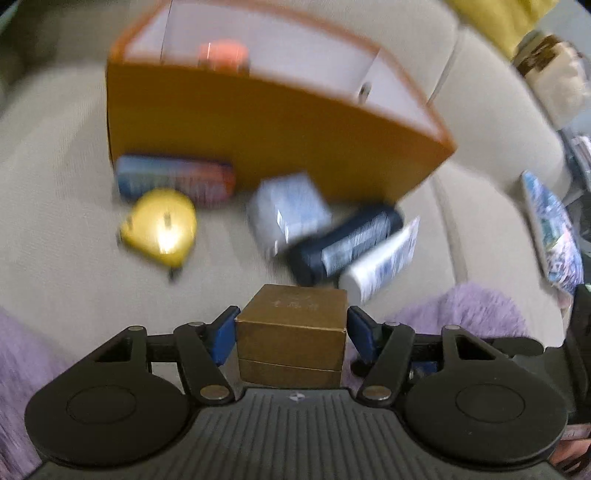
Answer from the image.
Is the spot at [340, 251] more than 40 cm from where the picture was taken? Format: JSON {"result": false}
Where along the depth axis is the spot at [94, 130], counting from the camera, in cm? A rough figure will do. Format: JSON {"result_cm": 20}
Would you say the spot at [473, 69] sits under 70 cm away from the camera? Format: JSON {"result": true}
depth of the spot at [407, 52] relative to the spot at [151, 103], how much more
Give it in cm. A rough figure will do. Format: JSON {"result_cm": 20}
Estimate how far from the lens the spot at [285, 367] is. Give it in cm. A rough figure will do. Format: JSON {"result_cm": 12}
